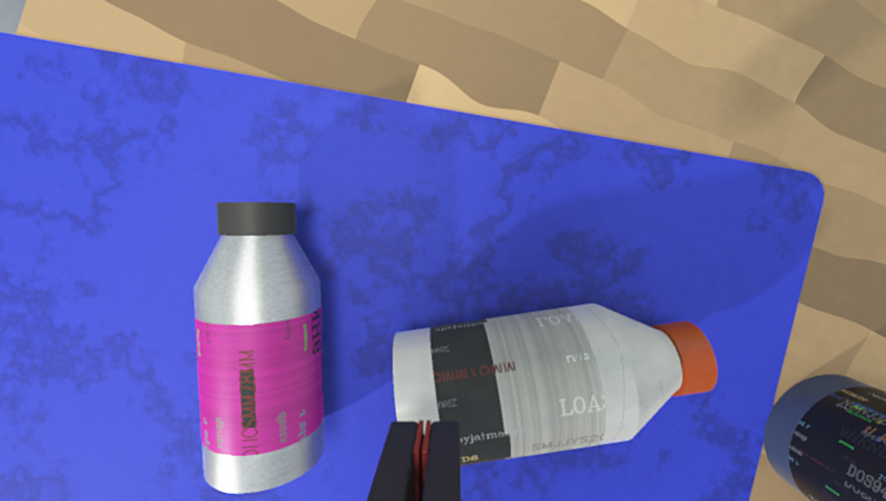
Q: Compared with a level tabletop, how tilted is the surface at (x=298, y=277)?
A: 66 deg
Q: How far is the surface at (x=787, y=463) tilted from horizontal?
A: 89 deg
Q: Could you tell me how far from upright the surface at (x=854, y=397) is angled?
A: 0 deg
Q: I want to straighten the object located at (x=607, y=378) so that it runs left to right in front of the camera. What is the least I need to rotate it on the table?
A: 8 deg
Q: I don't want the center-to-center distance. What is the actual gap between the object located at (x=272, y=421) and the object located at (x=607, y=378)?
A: 3.3 cm
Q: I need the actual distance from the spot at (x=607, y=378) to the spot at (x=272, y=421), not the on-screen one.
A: 12.7 cm
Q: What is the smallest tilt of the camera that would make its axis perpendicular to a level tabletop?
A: 6 deg
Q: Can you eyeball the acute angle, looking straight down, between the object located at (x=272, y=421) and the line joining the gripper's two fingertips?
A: 89 deg
